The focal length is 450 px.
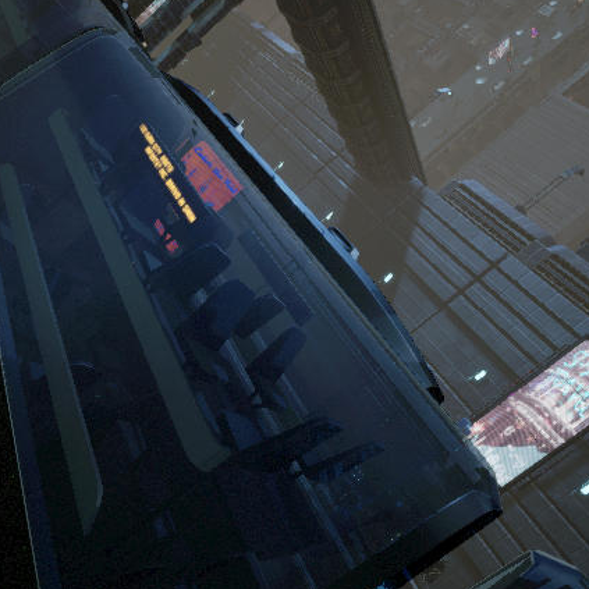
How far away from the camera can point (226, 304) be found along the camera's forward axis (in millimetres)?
4068

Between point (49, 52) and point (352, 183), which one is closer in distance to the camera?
point (49, 52)

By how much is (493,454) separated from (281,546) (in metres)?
16.2

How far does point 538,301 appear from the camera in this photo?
19.0m

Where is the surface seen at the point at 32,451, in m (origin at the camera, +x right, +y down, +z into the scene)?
(-2.13, 1.29, 3.54)

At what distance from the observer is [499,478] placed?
1692 cm

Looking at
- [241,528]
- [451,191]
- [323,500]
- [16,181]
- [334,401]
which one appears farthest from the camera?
[451,191]

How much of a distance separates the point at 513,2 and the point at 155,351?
53.0 meters

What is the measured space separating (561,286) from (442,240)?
18.5ft

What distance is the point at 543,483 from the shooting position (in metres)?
16.2

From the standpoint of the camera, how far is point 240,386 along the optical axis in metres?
5.20

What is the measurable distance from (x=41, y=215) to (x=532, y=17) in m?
49.0

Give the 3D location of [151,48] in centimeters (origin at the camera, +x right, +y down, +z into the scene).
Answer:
(-459, -782, 1495)

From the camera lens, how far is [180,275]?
14.7 feet

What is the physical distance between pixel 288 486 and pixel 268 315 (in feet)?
6.87

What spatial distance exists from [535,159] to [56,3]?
33.9 m

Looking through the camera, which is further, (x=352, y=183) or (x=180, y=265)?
(x=352, y=183)

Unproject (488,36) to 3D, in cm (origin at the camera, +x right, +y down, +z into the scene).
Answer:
(1796, -2367, 4330)

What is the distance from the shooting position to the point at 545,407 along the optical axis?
17.5 metres

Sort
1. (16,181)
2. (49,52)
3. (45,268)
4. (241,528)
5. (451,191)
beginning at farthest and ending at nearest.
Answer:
(451,191)
(49,52)
(16,181)
(45,268)
(241,528)

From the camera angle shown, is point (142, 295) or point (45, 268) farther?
point (45, 268)

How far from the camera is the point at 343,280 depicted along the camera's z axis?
13.3 ft

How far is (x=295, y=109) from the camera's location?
102 ft
